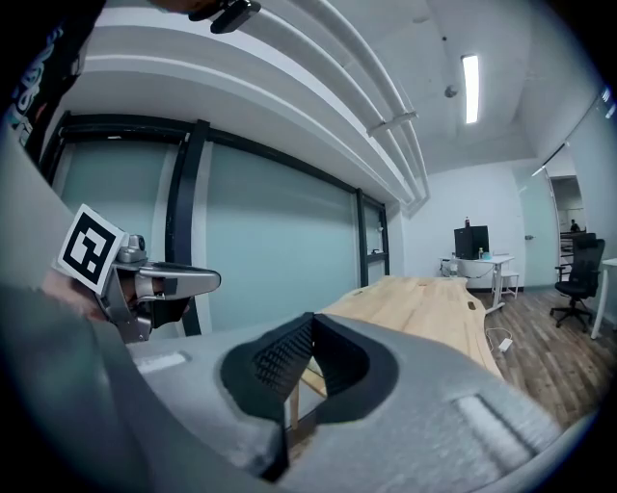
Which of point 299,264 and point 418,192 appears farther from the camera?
point 418,192

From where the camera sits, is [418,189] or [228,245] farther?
[418,189]

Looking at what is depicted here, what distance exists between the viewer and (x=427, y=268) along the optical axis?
264.3 centimetres

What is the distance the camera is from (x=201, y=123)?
0.564 m

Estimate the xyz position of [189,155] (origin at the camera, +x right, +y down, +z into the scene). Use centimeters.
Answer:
(-61.4, -44.1, 54.4)

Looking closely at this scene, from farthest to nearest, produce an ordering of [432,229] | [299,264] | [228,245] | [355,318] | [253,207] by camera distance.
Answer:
[432,229] → [299,264] → [253,207] → [228,245] → [355,318]

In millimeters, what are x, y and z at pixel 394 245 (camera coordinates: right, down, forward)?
(1415, 41, 2279)

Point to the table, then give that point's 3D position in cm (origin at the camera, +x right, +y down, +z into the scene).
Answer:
(424, 298), at (65.5, 32.6, 68.9)

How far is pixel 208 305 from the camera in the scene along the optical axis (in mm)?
680

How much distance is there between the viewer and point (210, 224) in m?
0.724

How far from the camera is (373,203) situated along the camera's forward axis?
2.059 m

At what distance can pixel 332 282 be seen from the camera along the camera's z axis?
140.4cm

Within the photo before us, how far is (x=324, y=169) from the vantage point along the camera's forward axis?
4.252 ft

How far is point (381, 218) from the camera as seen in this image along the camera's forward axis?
7.815 ft

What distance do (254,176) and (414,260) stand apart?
3.434m

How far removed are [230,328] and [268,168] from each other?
1111mm

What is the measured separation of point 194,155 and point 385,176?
83.42 inches

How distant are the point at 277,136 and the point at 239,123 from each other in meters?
0.249
